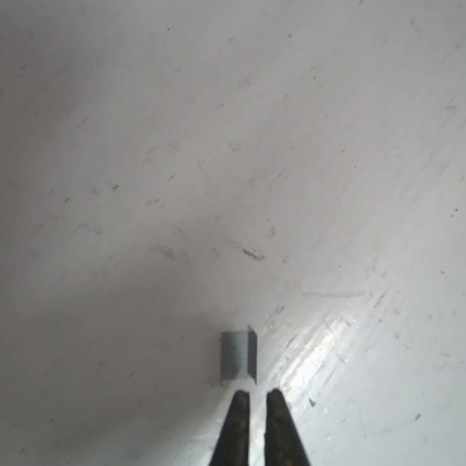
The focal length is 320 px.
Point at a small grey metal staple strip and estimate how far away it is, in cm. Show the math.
Pixel: (237, 357)
Opposite edges: (220, 355), (256, 355)
Size in pixels = 256 − 220 = 36 px
Real size ≈ 1.4 cm
Depth = focal length × real size / size in pixels = 320 × 1.4 / 36 = 12.4 cm
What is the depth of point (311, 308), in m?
0.122
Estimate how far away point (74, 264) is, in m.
0.106
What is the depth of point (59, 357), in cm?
10.4
